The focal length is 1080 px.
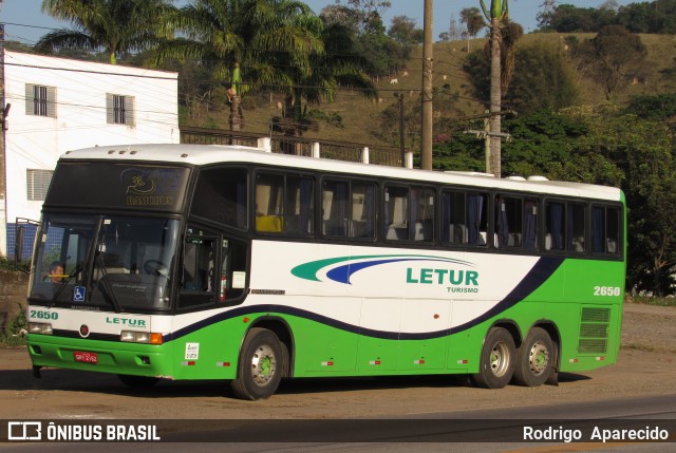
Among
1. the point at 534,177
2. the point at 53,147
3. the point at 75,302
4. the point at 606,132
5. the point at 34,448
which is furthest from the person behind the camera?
the point at 606,132

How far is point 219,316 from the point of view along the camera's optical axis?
48.1 feet

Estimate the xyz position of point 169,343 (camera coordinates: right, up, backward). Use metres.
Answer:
(-2.17, -1.51, -13.96)

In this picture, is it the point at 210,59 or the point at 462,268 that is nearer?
the point at 462,268

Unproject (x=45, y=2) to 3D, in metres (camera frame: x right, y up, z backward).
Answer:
(-11.81, 9.06, -43.81)

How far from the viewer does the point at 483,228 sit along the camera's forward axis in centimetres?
1933

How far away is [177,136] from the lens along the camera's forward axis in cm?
4006

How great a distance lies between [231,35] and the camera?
129 feet

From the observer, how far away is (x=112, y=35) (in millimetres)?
46750

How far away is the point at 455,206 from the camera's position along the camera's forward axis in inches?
740

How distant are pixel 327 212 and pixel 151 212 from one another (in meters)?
3.17

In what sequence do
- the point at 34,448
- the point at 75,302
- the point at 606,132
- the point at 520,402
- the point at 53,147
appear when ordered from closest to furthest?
1. the point at 34,448
2. the point at 75,302
3. the point at 520,402
4. the point at 53,147
5. the point at 606,132

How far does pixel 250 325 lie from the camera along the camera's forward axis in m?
15.1

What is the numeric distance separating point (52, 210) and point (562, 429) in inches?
292

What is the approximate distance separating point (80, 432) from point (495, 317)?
9.64m

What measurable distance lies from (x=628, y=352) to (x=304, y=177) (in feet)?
54.5

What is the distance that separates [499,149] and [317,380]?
17.2 meters

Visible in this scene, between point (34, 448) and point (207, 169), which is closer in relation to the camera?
point (34, 448)

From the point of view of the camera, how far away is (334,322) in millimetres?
16516

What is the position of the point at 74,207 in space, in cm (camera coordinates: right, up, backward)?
(-358, 26, -1471)

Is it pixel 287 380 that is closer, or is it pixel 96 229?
pixel 96 229

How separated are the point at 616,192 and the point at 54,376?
11728mm

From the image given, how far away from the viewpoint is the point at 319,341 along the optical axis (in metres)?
16.3
